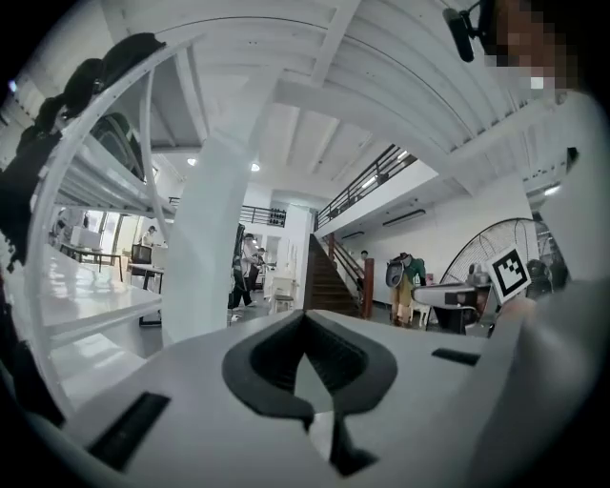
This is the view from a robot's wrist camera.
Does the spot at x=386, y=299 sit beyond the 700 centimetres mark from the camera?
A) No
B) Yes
A)
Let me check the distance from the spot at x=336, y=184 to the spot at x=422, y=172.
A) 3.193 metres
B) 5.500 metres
B)
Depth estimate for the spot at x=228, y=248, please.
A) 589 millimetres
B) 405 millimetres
A)
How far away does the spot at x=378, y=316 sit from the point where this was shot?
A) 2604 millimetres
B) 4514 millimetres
A)
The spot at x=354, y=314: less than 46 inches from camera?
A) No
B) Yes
A)
